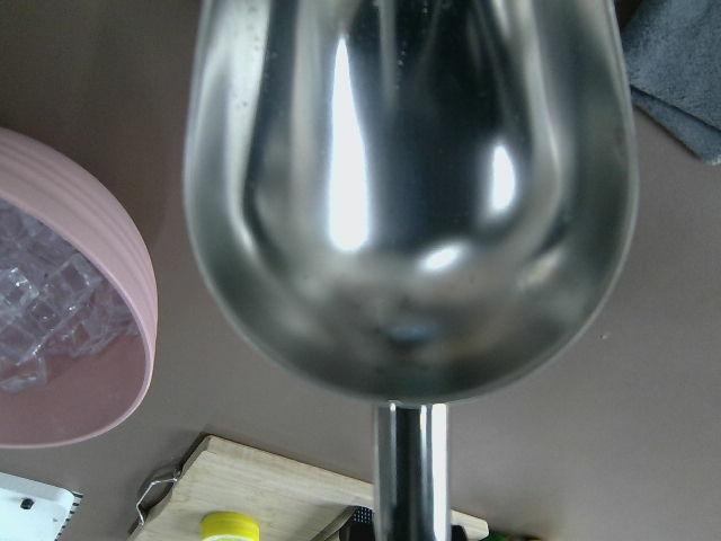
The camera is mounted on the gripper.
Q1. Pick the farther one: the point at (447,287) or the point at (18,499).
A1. point at (18,499)

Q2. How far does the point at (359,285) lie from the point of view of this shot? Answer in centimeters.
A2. 11.8

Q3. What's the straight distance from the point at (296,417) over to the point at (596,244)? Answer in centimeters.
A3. 36.6

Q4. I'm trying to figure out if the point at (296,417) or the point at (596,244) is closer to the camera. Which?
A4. point at (596,244)

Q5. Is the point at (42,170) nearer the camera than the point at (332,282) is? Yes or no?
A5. no

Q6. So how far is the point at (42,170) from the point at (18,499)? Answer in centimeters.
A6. 42.3

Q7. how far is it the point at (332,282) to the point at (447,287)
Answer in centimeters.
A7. 2.6

